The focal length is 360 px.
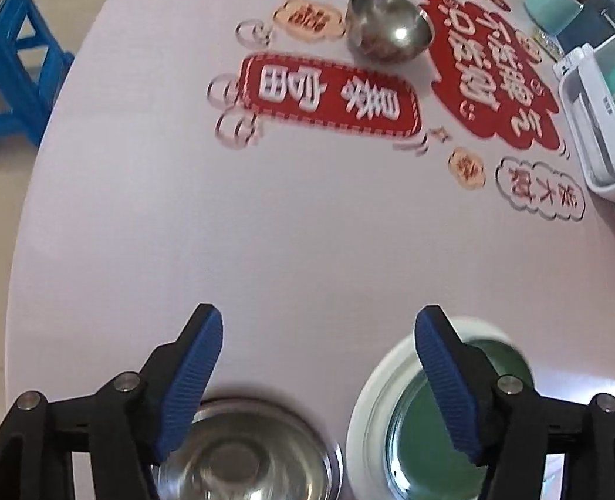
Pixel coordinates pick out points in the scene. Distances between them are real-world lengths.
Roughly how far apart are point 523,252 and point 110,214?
0.450m

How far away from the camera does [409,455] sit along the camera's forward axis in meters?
0.270

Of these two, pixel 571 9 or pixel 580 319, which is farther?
pixel 571 9

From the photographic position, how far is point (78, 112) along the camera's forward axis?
282 millimetres

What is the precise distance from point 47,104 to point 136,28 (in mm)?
805

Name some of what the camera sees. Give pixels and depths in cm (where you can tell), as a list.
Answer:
- teal container (555, 7): 50.5 cm
- green plate (429, 450): 27.7 cm
- pink tablecloth (306, 222): 32.2 cm
- white plate (370, 415): 27.7 cm
- steel bowl (253, 480): 23.1 cm
- blue stool (0, 57)

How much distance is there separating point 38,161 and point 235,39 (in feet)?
0.806

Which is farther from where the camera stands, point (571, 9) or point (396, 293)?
point (571, 9)

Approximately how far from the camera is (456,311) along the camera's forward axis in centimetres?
34.5

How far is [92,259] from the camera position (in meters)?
0.264

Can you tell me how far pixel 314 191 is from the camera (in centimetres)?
33.0

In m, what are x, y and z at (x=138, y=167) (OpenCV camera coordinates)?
(-0.151, -0.071, 0.290)

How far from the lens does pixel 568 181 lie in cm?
45.2

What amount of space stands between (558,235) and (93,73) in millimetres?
612

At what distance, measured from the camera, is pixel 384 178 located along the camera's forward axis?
35.4cm

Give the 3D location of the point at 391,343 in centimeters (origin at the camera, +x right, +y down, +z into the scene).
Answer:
(7.7, 8.7, 32.0)

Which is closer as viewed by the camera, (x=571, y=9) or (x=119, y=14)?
(x=119, y=14)

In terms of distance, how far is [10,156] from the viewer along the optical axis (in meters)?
0.859
